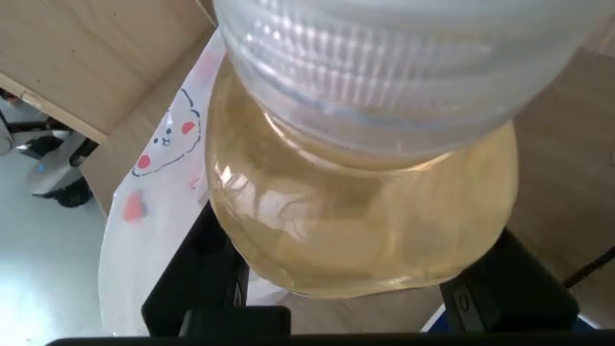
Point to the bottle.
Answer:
(365, 201)

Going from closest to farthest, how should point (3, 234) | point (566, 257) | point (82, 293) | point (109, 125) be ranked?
point (566, 257), point (109, 125), point (82, 293), point (3, 234)

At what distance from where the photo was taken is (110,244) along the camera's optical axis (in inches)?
9.65

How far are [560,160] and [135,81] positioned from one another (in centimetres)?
58.5

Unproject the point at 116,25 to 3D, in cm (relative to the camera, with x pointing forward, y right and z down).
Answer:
(46.5, -28.6, -22.1)

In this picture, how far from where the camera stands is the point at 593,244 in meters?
0.23

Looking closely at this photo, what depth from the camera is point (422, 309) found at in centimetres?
24.9

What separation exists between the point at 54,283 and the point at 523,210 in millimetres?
1840

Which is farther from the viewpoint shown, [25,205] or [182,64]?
[25,205]

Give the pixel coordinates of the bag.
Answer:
(158, 183)

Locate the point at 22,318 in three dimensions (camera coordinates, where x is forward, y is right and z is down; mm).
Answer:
(1389, -1275, 656)

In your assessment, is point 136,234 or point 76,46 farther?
point 76,46

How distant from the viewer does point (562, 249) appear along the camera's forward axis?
233mm

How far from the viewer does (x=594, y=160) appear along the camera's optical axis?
253 mm

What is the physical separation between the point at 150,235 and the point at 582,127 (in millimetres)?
382

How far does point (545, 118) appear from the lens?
0.928 feet

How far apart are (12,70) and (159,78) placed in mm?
190

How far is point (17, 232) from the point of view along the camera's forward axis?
1.69 m

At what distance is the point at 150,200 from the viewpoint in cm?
25.7
